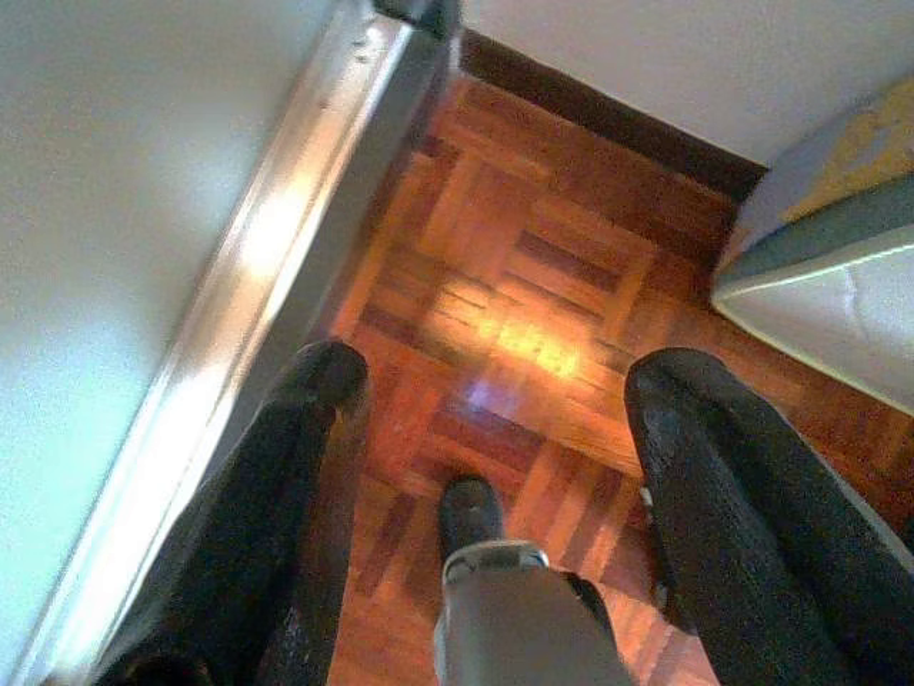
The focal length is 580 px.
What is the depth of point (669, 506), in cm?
8.7
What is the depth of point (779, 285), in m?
0.449
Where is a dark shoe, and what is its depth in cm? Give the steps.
Position in the image: (471, 518)
Edge pixels: (439, 520), (502, 513)
Size in pixels = √((502 − 439)² + (520 − 513)²) = 63 px
Actual size ≈ 6.8 cm
Depth = focal length × actual size ÷ size in pixels = 580 × 6.8 ÷ 63 = 62.6 cm
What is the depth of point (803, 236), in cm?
43.0
